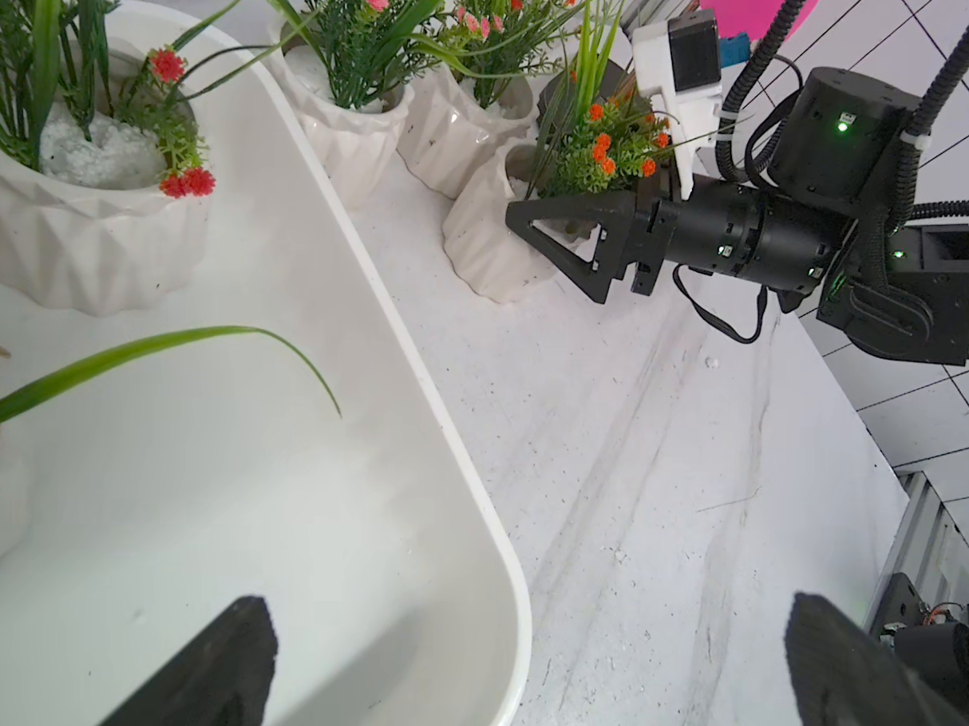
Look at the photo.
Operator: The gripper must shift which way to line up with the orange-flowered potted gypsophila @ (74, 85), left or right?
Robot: Left.
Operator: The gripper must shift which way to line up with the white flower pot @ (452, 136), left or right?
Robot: Left.
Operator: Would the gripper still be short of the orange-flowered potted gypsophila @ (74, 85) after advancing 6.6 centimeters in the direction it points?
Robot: Yes.
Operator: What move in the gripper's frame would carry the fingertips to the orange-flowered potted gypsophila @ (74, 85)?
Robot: Left by 17.1 centimeters, up by 6.8 centimeters, forward by 16.1 centimeters.
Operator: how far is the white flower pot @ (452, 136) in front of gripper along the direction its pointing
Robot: About 32.9 centimeters.
